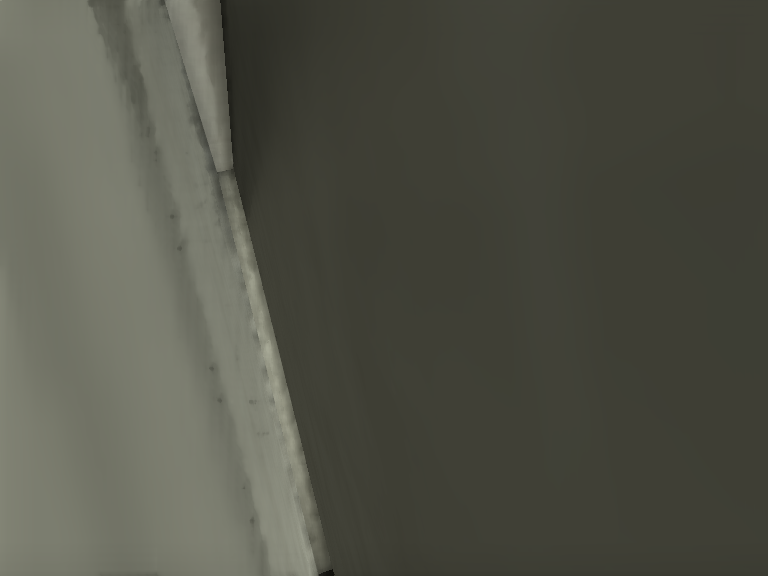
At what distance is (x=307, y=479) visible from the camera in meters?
3.655

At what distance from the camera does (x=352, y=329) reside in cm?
48.9

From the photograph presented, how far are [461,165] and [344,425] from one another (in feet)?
2.016

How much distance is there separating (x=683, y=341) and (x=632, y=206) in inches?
1.11

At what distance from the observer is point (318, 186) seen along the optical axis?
48.0 centimetres

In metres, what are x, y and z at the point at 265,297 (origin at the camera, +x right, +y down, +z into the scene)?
(-0.742, 0.059, 3.484)

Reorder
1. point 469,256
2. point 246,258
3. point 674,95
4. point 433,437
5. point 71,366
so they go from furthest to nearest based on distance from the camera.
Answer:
point 246,258, point 433,437, point 469,256, point 674,95, point 71,366

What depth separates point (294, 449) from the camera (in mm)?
3619

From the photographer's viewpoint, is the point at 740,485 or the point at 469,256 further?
the point at 469,256

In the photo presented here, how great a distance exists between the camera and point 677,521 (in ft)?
0.400

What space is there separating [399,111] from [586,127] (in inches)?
4.93

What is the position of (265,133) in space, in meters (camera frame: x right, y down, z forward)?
(-0.177, -0.231, 0.833)

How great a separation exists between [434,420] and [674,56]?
233 millimetres

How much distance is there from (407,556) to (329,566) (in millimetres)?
3643

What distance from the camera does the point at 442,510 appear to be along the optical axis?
0.329m

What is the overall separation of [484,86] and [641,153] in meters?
0.064

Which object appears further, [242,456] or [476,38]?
[242,456]

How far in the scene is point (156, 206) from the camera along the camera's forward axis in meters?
0.190

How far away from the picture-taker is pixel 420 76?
20.1 centimetres

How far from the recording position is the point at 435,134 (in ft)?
0.660

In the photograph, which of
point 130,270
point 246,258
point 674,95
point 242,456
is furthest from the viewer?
point 246,258

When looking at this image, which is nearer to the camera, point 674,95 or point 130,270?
point 674,95

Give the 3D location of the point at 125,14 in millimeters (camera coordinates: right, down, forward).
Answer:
(-115, -122, 248)
